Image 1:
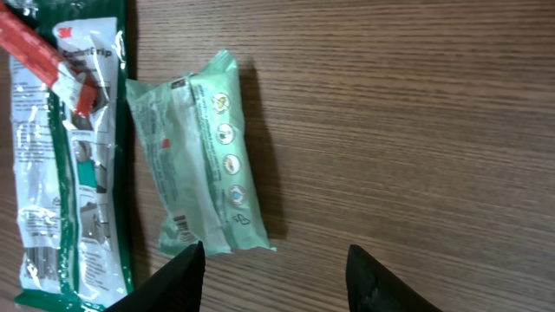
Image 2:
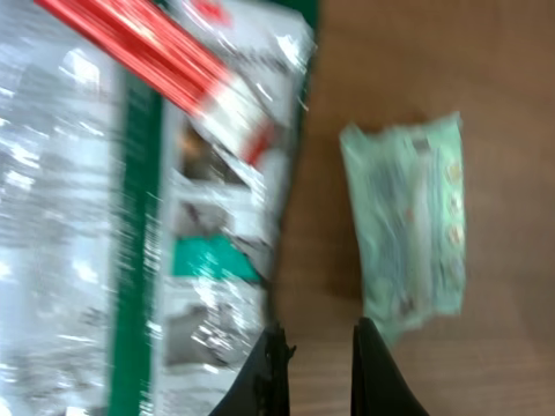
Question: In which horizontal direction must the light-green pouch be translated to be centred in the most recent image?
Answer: left

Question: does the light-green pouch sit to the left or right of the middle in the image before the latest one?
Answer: left

